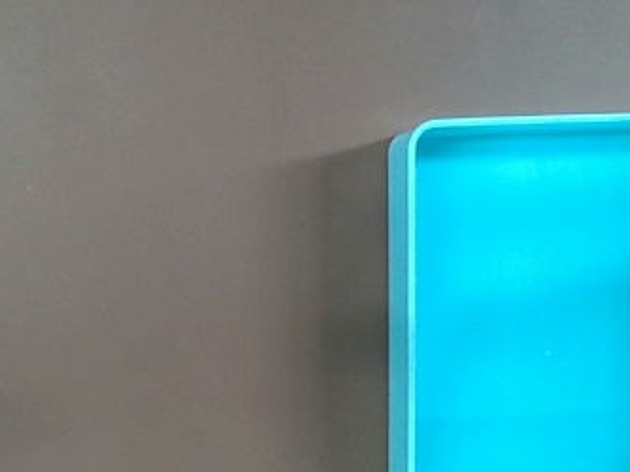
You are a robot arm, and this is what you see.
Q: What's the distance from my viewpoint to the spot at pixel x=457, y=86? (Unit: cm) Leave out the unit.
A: 49.4
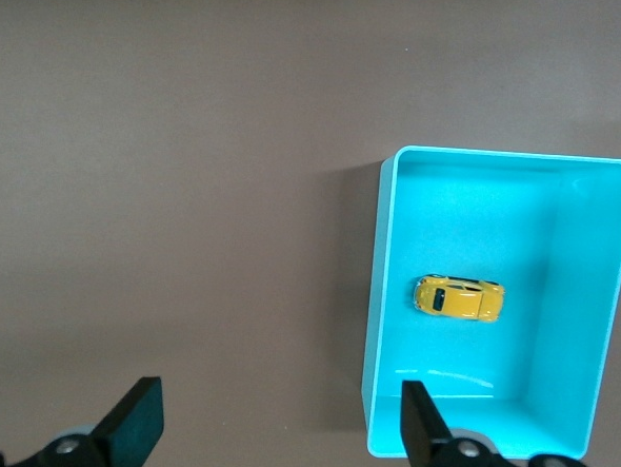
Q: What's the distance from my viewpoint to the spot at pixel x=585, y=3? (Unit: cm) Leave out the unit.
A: 45.7
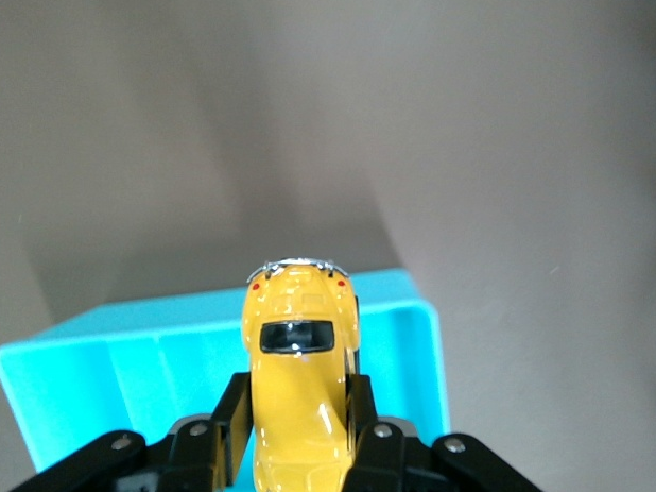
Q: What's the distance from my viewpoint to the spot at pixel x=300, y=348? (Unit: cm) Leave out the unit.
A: 14.9
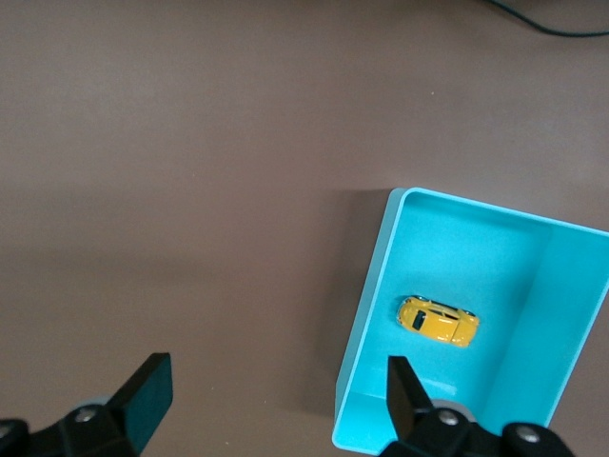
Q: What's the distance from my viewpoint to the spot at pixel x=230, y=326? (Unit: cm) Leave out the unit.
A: 51.5
